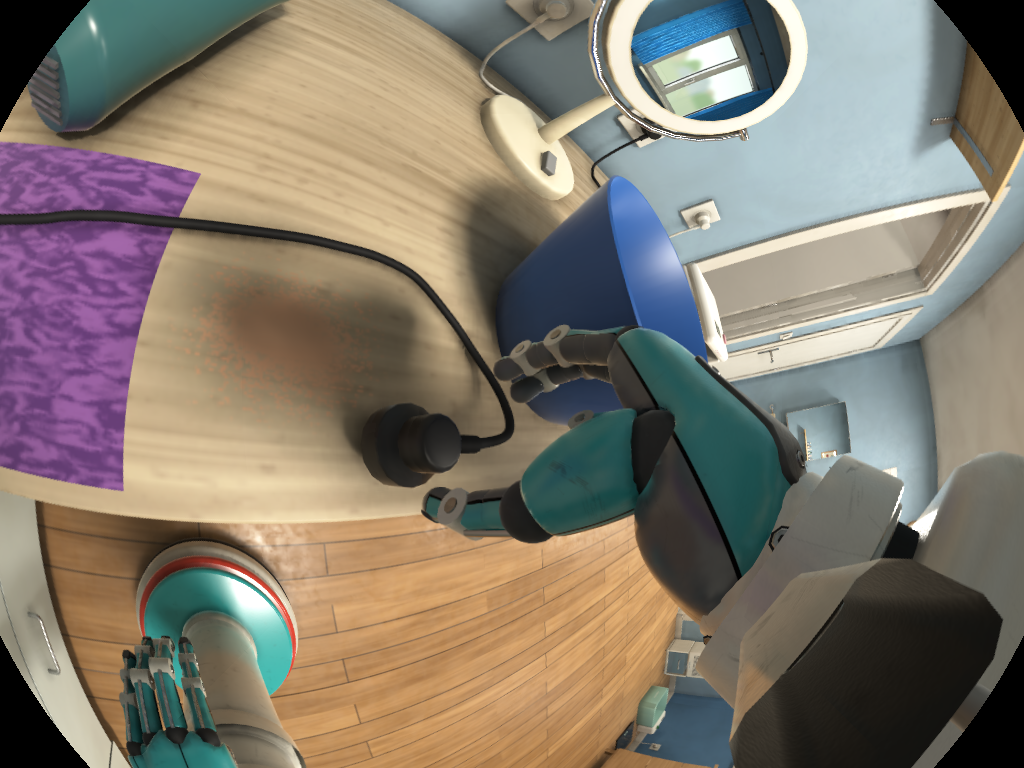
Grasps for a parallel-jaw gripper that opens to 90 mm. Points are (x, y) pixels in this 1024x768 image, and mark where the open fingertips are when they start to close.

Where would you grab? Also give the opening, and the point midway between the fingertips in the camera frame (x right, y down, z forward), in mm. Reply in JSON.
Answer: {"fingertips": [[388, 381], [402, 510]], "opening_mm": 58, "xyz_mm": [-52, 28, 144]}

